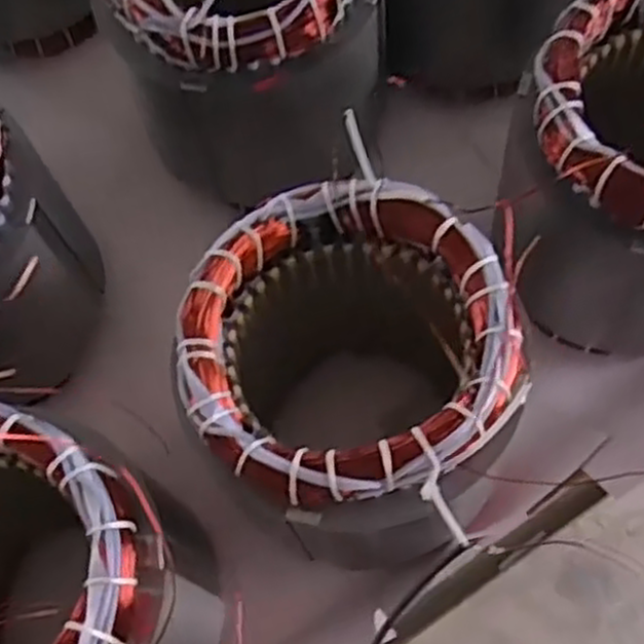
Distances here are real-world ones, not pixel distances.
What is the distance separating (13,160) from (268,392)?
0.18 meters

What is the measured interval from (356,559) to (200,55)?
10.15 inches

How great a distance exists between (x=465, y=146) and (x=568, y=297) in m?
0.18

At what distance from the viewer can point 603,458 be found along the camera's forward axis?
0.42 m

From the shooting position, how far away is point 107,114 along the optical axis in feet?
1.93

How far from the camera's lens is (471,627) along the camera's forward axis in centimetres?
120.7

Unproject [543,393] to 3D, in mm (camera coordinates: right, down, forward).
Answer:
(142, 47, 497)

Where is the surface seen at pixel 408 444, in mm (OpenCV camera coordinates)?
(33, 46, 293)

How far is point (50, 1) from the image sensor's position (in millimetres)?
594

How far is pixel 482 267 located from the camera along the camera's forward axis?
1.073 ft

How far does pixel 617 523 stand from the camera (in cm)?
122.2

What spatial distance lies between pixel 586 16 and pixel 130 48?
23.1 cm

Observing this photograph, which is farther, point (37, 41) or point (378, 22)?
point (37, 41)

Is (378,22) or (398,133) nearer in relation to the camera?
(378,22)

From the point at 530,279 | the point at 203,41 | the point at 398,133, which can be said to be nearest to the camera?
the point at 203,41

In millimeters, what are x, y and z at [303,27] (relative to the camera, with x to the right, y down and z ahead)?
(-8, -147, 425)

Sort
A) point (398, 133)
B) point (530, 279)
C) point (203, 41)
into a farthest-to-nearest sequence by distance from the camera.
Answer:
point (398, 133)
point (530, 279)
point (203, 41)

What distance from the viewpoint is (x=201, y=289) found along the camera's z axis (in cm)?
33.4

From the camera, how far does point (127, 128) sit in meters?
0.58

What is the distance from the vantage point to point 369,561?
384mm

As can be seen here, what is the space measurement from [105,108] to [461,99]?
0.819ft

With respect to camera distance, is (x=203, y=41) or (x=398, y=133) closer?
(x=203, y=41)

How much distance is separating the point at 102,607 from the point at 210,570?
5.17 inches
